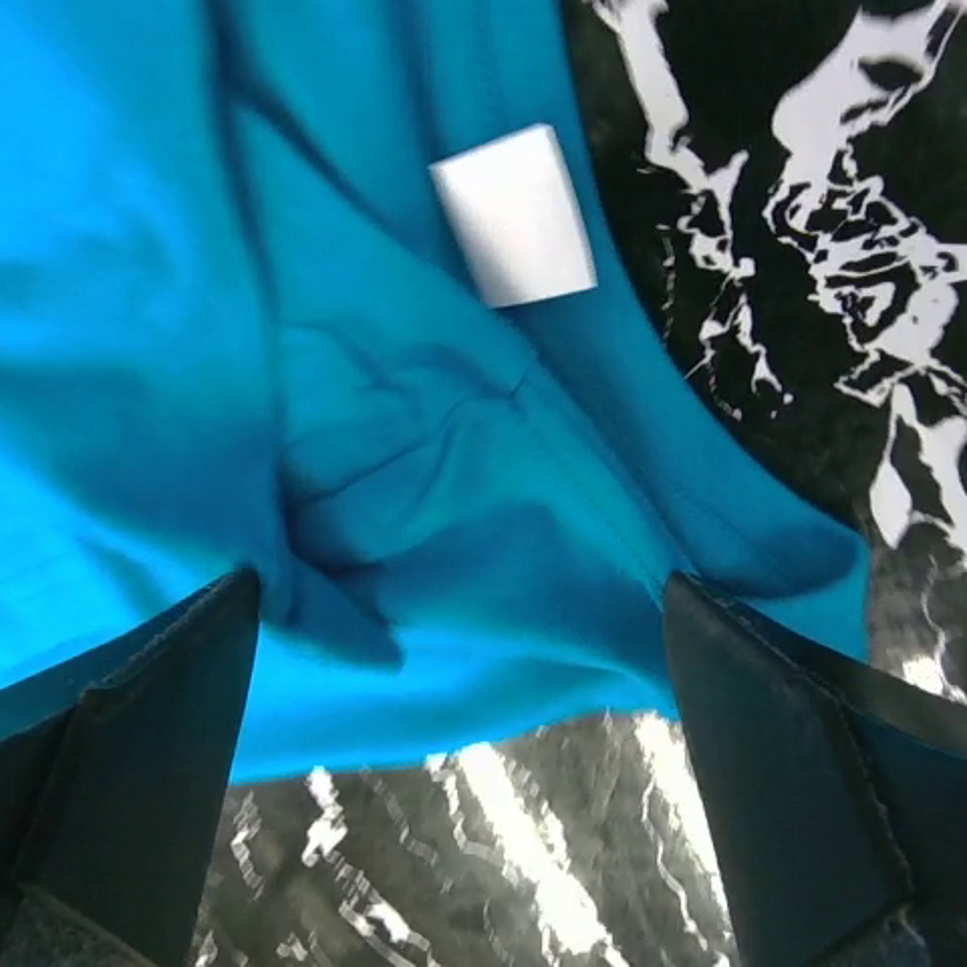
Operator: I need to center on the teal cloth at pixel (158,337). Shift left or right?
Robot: left
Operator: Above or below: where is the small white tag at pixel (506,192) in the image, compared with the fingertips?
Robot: above
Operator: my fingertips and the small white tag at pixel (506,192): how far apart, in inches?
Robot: 2.8
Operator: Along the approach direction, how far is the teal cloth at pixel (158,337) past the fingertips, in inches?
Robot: 1.4
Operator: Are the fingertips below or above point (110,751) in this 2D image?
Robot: above
